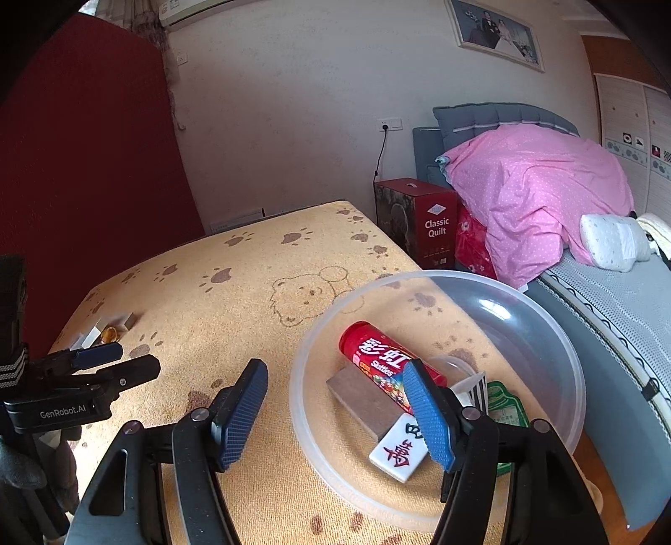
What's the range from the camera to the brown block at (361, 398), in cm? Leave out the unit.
17

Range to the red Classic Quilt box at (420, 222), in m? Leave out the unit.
1.24

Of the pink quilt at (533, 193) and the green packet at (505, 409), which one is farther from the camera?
pink quilt

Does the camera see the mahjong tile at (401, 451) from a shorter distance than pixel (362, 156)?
yes

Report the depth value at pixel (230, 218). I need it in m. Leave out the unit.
1.62

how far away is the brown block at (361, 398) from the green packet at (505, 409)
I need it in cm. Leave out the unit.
10

